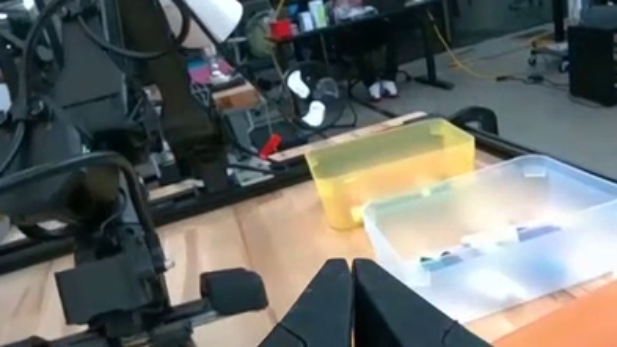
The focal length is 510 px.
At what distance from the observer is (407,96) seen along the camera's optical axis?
455.3 cm

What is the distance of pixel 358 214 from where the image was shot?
22.72 inches

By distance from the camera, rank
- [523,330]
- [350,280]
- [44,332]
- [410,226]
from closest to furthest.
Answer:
[350,280]
[523,330]
[410,226]
[44,332]

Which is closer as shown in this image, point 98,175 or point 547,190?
point 98,175

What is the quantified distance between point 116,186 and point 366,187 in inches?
11.78

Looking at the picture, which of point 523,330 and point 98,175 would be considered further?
point 98,175

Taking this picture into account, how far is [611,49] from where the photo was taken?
10.027ft

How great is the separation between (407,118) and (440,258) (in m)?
0.54

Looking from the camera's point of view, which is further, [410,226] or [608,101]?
[608,101]

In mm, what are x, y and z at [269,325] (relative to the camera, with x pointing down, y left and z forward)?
(133, 34, 439)

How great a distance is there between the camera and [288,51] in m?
4.31

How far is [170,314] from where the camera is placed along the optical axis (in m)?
0.34

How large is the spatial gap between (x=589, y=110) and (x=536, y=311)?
3277mm

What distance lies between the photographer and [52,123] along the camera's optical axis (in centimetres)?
31.3

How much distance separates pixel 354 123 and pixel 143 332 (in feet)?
11.98

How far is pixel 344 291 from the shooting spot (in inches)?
3.42

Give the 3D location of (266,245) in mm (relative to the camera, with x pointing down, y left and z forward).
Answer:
(84, 49, 593)

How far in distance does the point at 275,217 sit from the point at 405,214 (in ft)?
0.80

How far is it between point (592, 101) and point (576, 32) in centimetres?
45.2

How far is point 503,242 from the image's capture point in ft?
1.24

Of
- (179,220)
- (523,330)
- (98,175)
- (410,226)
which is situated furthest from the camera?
(179,220)

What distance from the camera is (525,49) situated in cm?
473.9

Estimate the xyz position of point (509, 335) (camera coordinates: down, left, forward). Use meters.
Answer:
(0.085, -0.106, 0.263)
